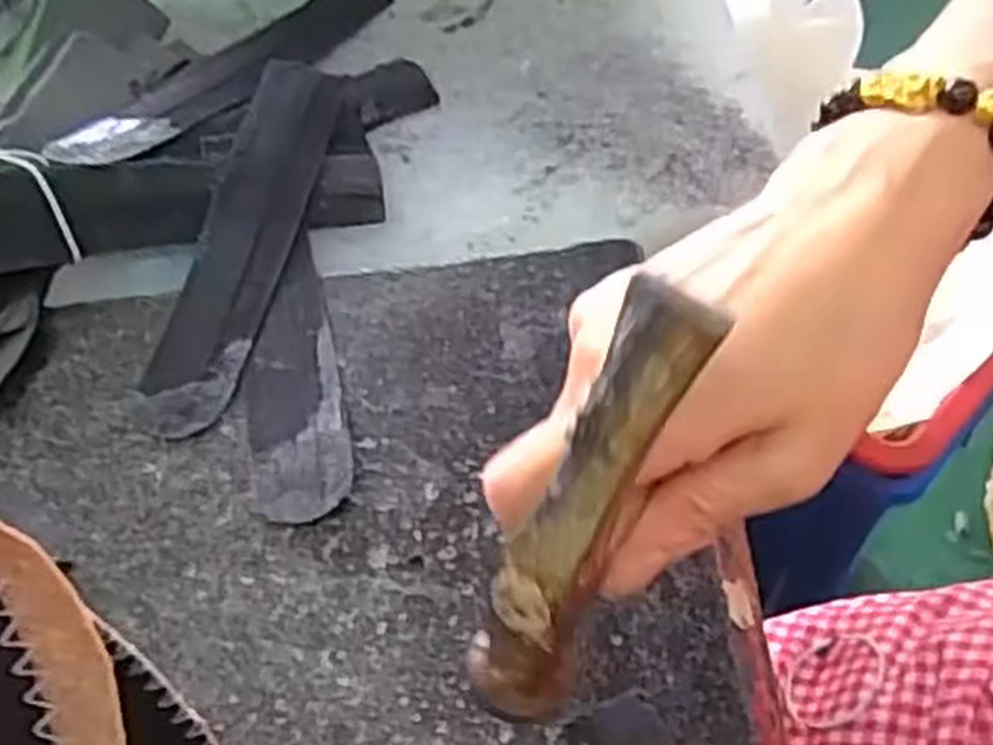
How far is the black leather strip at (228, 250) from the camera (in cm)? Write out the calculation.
Endpoints: (314, 68), (171, 439)
Actual size ≈ 15.5 cm
Apparent size = sqrt((314 - 171)^2 + (439 - 68)^2) = 398 px
Focal length ≈ 1060 px
Depth = focal length * actual size / apparent size = 1060 * 15.5 / 398 = 41.3 cm
